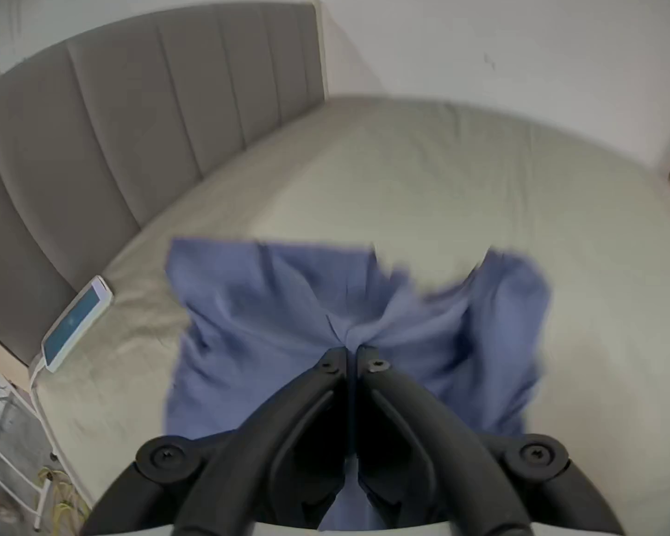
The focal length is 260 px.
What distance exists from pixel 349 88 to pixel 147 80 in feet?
2.492

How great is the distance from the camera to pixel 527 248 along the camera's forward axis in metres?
0.286

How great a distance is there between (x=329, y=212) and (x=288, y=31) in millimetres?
618

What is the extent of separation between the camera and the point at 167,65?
31.1 centimetres

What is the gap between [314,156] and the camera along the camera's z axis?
0.494m

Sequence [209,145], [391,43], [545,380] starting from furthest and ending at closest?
[391,43], [209,145], [545,380]

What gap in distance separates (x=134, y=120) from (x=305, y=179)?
1.060ft

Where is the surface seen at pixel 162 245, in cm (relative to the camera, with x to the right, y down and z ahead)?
(-27.2, -2.9, 35.8)

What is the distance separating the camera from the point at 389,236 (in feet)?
1.065

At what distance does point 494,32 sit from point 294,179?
80.7 cm

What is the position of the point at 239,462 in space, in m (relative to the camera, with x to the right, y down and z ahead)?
(-0.022, 0.045, 0.048)

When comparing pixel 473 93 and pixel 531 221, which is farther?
pixel 473 93

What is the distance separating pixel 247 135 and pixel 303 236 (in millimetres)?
397

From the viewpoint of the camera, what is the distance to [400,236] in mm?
323

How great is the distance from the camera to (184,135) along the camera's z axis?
0.412 meters

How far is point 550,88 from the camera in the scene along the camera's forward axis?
0.526 meters

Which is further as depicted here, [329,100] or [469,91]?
[329,100]

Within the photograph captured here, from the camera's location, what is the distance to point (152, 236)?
37.8 centimetres

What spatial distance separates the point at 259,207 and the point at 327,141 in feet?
0.854

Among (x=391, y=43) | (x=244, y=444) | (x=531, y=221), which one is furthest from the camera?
(x=391, y=43)

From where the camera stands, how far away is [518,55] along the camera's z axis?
0.508 metres

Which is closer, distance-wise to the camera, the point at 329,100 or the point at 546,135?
the point at 546,135

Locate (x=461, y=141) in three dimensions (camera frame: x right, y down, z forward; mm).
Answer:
(287, -284, 506)
